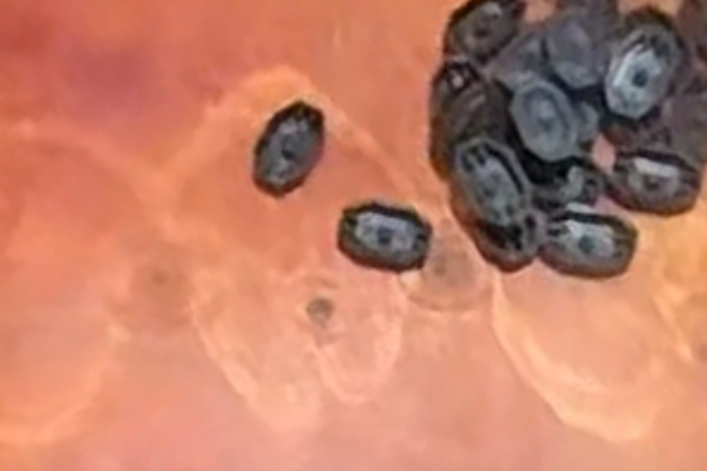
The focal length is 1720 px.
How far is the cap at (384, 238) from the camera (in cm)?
40.8
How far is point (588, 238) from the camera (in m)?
0.40
